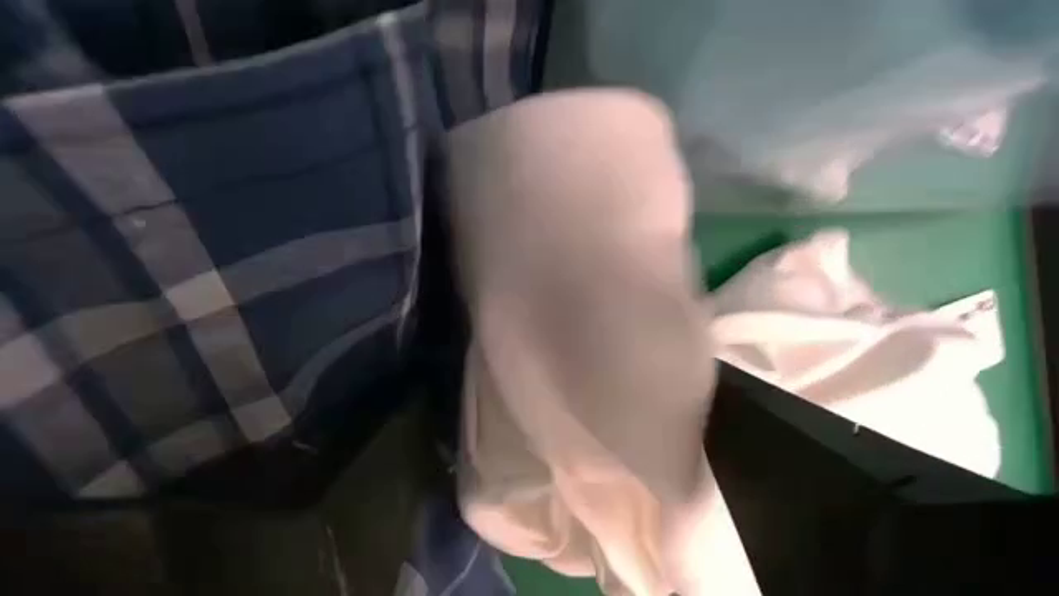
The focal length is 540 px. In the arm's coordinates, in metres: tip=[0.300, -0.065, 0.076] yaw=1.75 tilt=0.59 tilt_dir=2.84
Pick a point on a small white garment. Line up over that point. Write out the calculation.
Small white garment: pixel (586, 479)
Going straight down, the gripper lands at: (578, 387)
Error right in the picture ≈ -0.004 m
Error up in the picture ≈ -0.016 m
Picture right, in the arm's axes = (cos(yaw), sin(yaw)) = (cos(1.75), sin(1.75)) = (-0.178, 0.984)
Picture up, in the arm's axes = (-sin(yaw), cos(yaw)) = (-0.984, -0.178)
Move = error right · picture right + error up · picture up = -0.004 · (-0.178, 0.984) + (-0.016) · (-0.984, -0.178) = (0.016, -0.001) m
Target = tip + move = (0.300, -0.065) + (0.016, -0.001) = (0.316, -0.066) m
Length of the move = √(0.016² + (-0.001)²) = 0.016 m
Already lined up (within 0.02 m)? 0.016 < 0.02, so yes
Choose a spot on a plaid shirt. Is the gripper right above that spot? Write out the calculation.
Plaid shirt: pixel (210, 181)
Going straight down, the gripper lands at: (578, 387)
Error right in the picture ≈ -0.059 m
Error up in the picture ≈ 0.023 m
Picture right, in the arm's axes = (cos(yaw), sin(yaw)) = (cos(1.75), sin(1.75)) = (-0.178, 0.984)
Picture up, in the arm's axes = (-sin(yaw), cos(yaw)) = (-0.984, -0.178)
Move = error right · picture right + error up · picture up = -0.059 · (-0.178, 0.984) + 0.023 · (-0.984, -0.178) = (-0.012, -0.062) m
Target = tip + move = (0.300, -0.065) + (-0.012, -0.062) = (0.288, -0.127) m
Length of the move = √((-0.012)² + (-0.062)²) = 0.063 m
Lined up (within 0.02 m)? 0.063 ≥ 0.02, so no
